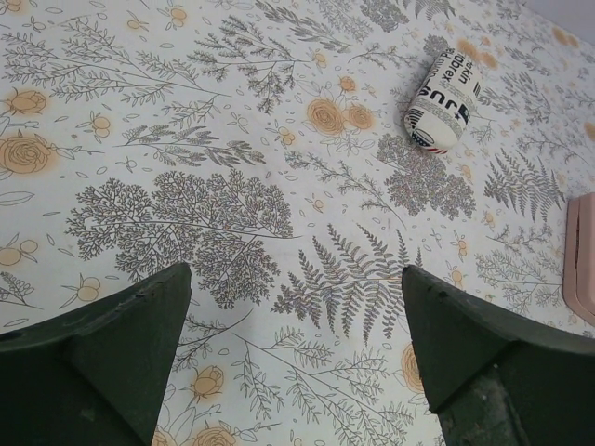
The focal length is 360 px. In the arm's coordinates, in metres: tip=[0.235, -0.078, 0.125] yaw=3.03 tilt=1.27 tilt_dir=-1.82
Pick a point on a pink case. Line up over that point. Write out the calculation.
Pink case: at (579, 255)
Where the gripper would land: (227, 312)
Error right in the image: about 0.404 m
Error up in the image: about 0.089 m
Image right, in the arm's axes = (cos(yaw), sin(yaw)) = (cos(3.03), sin(3.03)) = (-0.994, 0.111)
Image up, in the arm's axes = (-sin(yaw), cos(yaw)) = (-0.111, -0.994)
Move = error right * image right + error up * image up = 0.404 * (-0.994, 0.111) + 0.089 * (-0.111, -0.994) = (-0.411, -0.044) m
New position = tip + move = (0.235, -0.078) + (-0.411, -0.044) = (-0.176, -0.122) m
Distance to move = sqrt((-0.411)^2 + (-0.044)^2) = 0.413 m
Already lined up (within 0.02 m)? 0.413 >= 0.02, so no
